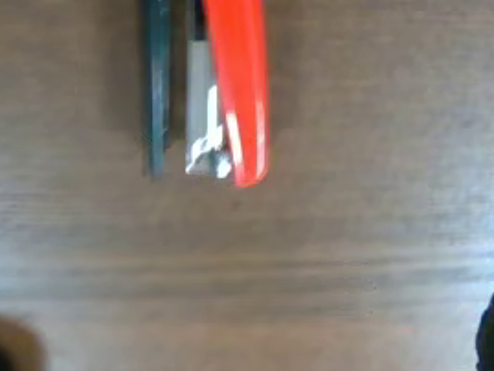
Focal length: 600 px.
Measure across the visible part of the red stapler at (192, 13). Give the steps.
Real size ≈ 3.7 cm
Edges: (142, 15), (261, 11)
Size in pixels = √((261 − 142)² + (15 − 11)²) = 119 px
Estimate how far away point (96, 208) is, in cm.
22.7
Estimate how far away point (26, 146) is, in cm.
21.9
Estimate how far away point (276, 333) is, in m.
0.243
